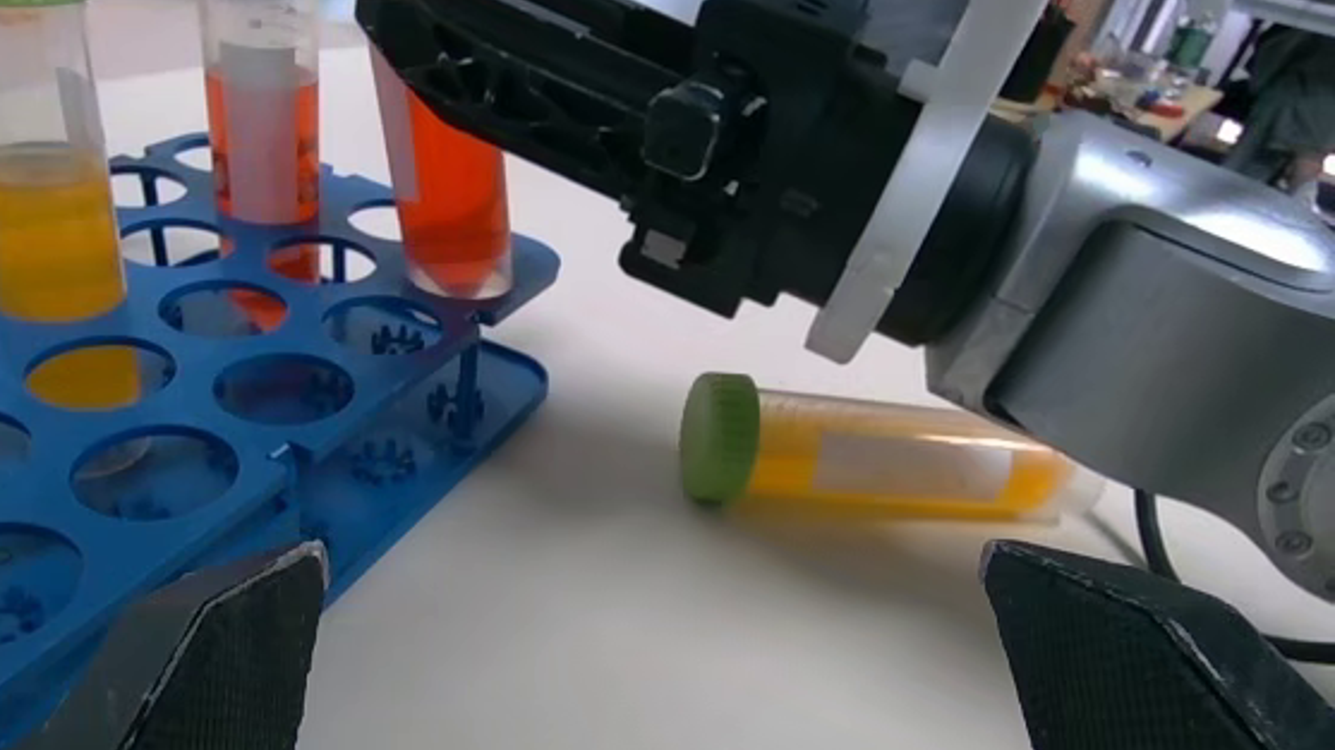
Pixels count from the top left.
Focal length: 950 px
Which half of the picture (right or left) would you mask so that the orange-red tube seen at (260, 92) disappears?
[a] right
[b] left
b
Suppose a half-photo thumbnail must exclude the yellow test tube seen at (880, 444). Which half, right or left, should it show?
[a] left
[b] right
a
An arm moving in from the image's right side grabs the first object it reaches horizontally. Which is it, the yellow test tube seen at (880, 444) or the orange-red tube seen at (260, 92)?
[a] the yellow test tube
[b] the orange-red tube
a
